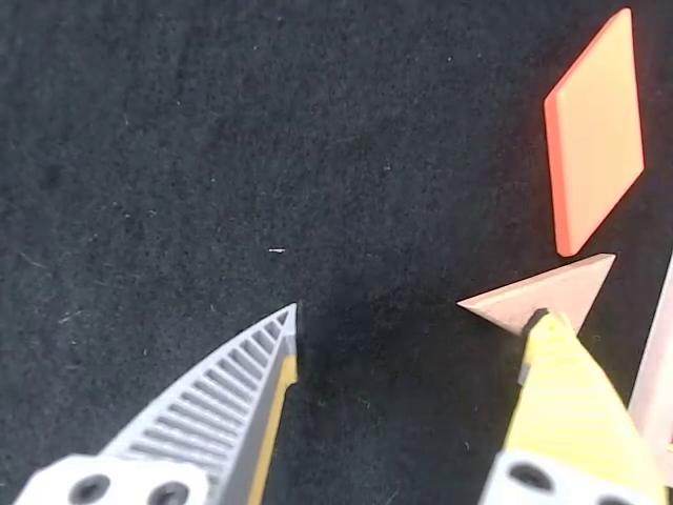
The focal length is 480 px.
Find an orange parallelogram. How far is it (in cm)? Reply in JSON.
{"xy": [592, 116], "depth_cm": 14.5}
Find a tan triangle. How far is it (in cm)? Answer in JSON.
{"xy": [566, 289], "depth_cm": 14.6}
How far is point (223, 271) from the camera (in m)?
0.142
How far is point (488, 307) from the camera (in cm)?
14.3
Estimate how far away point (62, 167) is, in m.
0.139
